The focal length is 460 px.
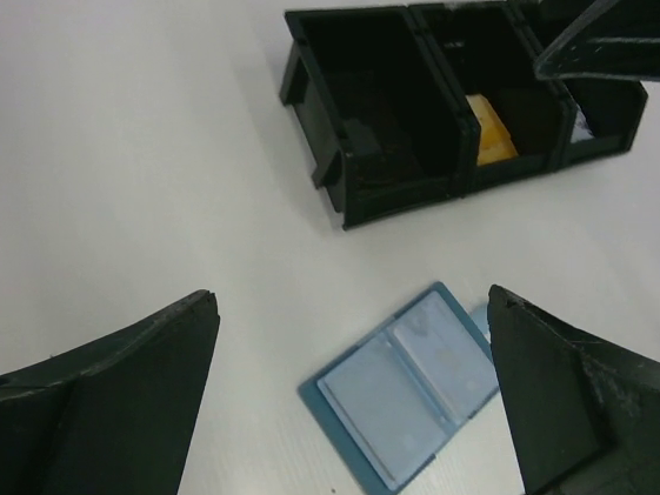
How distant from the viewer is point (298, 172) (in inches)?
16.13

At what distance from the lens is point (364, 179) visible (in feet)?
1.344

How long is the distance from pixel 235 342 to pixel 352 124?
22.6 cm

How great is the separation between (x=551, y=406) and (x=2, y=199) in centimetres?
38.1

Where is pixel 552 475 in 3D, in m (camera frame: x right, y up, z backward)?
(0.049, -0.050, -0.098)

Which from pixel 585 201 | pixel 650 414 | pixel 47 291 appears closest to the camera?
pixel 650 414

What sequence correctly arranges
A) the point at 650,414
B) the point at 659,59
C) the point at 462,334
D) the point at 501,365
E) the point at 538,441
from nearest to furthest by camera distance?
the point at 650,414
the point at 538,441
the point at 501,365
the point at 659,59
the point at 462,334

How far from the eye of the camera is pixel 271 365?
34.5 centimetres

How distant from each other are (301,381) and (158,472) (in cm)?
24.6

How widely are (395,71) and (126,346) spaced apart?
405 millimetres

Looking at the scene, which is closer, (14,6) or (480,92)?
(14,6)

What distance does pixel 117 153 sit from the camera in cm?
37.4

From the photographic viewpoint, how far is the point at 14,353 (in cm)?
30.7

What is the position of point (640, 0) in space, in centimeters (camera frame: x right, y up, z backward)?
(15.0, 12.0, -21.3)

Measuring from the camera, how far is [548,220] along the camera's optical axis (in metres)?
0.464

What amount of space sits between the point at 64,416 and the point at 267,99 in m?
0.393

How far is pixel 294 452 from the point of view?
32.7cm

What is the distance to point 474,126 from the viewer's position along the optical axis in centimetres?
37.7

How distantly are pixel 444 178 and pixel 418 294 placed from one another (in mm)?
103

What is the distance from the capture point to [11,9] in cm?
39.6

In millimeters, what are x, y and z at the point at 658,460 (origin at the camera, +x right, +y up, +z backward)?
(47, -30, -63)

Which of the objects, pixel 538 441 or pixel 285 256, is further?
pixel 285 256

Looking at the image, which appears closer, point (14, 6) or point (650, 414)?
point (650, 414)
